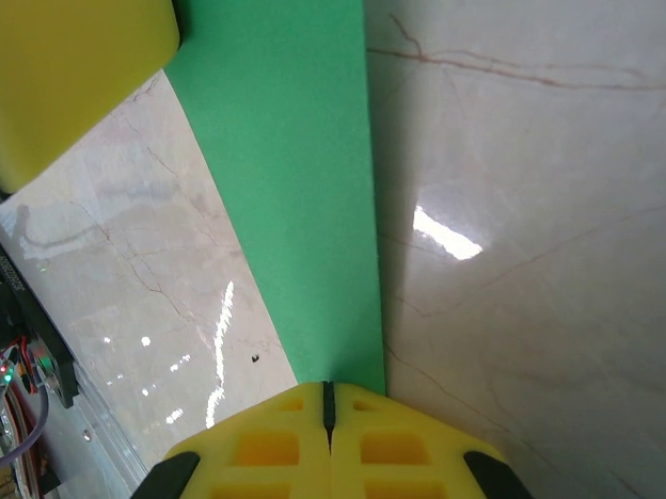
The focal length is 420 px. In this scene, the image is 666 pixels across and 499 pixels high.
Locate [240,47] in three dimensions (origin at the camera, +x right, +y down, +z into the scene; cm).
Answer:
(-1.6, -3.5, 7.1)

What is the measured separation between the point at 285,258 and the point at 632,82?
6.4 centimetres

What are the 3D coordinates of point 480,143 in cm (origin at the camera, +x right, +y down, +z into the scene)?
(2.0, -1.4, 5.6)

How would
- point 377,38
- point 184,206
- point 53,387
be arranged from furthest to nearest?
point 53,387, point 184,206, point 377,38

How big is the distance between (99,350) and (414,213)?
0.226 m

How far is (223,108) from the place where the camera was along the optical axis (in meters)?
0.082

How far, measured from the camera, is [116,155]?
13.4cm

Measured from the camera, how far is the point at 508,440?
6.8 cm

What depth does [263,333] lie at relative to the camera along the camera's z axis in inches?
4.24

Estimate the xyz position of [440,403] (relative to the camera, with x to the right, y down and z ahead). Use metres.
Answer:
(0.019, 0.028, 0.075)

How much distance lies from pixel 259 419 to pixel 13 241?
0.330 m

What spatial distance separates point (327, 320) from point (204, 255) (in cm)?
4.7

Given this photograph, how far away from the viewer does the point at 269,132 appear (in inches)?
3.02

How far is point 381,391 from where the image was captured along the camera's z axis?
0.083 metres

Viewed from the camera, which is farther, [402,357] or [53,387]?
[53,387]

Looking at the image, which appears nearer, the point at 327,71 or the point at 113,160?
the point at 327,71

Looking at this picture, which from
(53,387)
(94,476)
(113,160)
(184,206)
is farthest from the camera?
(94,476)

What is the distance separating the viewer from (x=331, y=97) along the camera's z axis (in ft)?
0.219

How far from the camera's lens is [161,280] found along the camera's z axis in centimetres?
14.1

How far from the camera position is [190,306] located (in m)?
0.132

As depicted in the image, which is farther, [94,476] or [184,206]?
[94,476]

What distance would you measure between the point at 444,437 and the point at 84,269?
193 mm

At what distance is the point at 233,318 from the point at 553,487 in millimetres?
82
